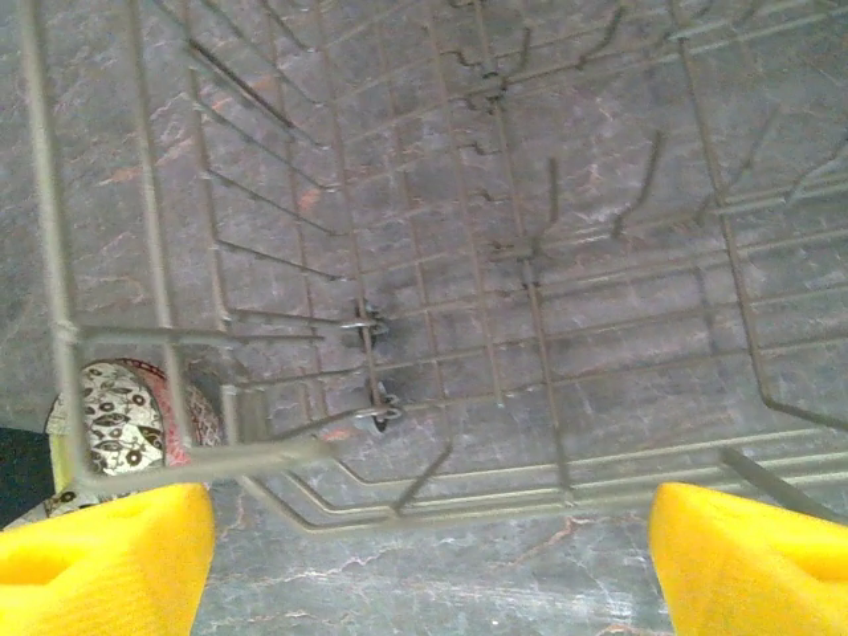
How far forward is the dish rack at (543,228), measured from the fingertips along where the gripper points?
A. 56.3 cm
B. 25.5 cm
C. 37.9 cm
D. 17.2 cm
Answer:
B
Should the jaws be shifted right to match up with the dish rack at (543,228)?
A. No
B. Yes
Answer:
B
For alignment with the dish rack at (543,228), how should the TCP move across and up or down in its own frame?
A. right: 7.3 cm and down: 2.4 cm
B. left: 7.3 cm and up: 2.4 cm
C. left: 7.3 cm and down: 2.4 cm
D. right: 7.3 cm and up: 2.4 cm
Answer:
A
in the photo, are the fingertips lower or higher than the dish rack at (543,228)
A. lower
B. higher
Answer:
A
